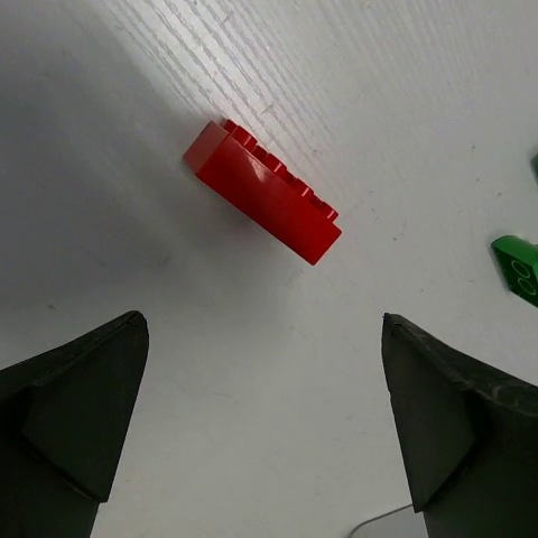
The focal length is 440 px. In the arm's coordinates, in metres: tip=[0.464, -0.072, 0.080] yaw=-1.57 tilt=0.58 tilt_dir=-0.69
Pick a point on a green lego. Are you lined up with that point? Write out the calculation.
Green lego: at (537, 275)
Where the gripper would land: (214, 252)
Gap right in the image: about 0.170 m
Gap up in the image: about -0.027 m
Image right, in the arm's axes = (cos(yaw), sin(yaw)) = (cos(-1.57), sin(-1.57)) = (0.001, -1.000)
Image up, in the arm's axes = (-sin(yaw), cos(yaw)) = (1.000, 0.001)
Move = gap right * image right + gap up * image up = 0.170 * (0.001, -1.000) + (-0.027) * (1.000, 0.001) = (-0.027, -0.170) m
Goal = tip + move = (0.464, -0.072) + (-0.027, -0.170) = (0.437, -0.242) m
Distance to move = sqrt((-0.027)^2 + (-0.170)^2) = 0.172 m
Lined up (within 0.02 m)? 0.172 >= 0.02, so no
